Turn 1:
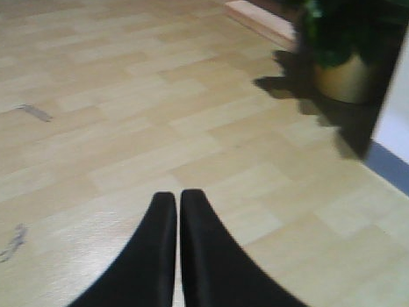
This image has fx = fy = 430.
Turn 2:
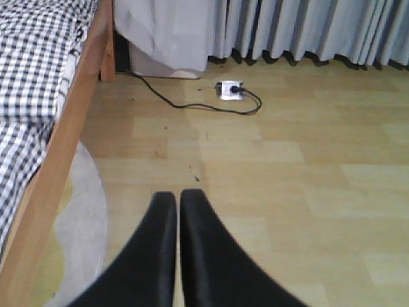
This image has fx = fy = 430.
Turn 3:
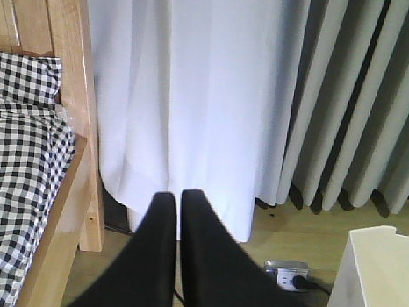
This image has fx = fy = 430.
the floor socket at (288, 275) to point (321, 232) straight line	0.7 feet
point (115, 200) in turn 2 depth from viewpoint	4.5 feet
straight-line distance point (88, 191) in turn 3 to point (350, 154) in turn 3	2.4 feet
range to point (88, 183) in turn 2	4.6 feet
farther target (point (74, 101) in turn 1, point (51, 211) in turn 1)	point (74, 101) in turn 1
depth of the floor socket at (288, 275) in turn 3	3.9 feet
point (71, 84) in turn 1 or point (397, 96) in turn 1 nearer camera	point (397, 96) in turn 1
